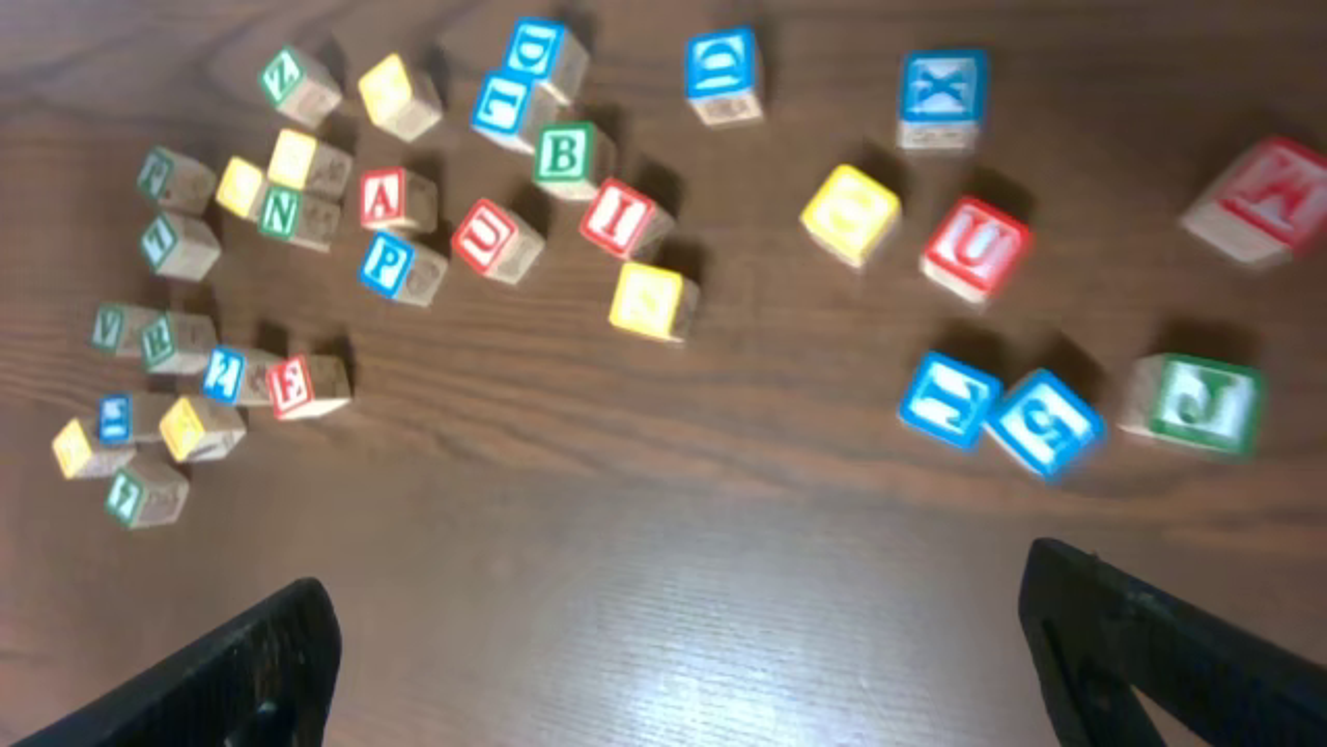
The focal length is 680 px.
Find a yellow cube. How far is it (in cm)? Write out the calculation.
Position in the image: (851, 216)
Edge pixels: (825, 249), (875, 183)
Apparent size = √((875 − 825)² + (249 − 183)²) = 83 px
True size ≈ 3.4 cm
Distance from the camera = focal length × true size / apparent size = 680 × 3.4 / 83 = 27.9 cm
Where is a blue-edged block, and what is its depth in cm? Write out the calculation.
Position in the image: (1043, 424)
Edge pixels: (1010, 393), (1079, 456)
Apparent size = √((1079 − 1010)² + (456 − 393)²) = 93 px
True size ≈ 3.3 cm
Distance from the camera = focal length × true size / apparent size = 680 × 3.3 / 93 = 24.1 cm
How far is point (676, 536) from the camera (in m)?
0.333
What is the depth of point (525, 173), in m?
0.374
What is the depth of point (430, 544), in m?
0.382
